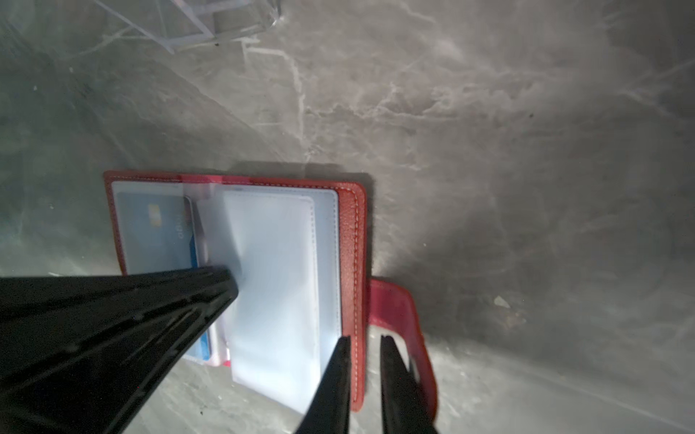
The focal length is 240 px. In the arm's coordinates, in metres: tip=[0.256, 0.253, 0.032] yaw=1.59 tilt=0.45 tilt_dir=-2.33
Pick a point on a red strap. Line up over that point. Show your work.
Red strap: at (392, 305)
Where the gripper would land: (373, 320)
Offset right in the picture ≈ 0.009 m
Offset up in the picture ≈ 0.009 m
Picture right, in the arm's axes = (cos(yaw), sin(yaw)) = (cos(1.59), sin(1.59)) = (-0.019, 1.000)
Picture up, in the arm's axes = (-sin(yaw), cos(yaw)) = (-1.000, -0.019)
Move = offset right × picture right + offset up × picture up = 0.009 × (-0.019, 1.000) + 0.009 × (-1.000, -0.019) = (-0.009, 0.009) m
New position = tip + move = (0.256, 0.253) + (-0.009, 0.009) = (0.247, 0.262) m
Distance to move = √((-0.009)² + 0.009²) = 0.013 m
Lined up before moving (within 0.02 m)? 0.013 < 0.02, so yes
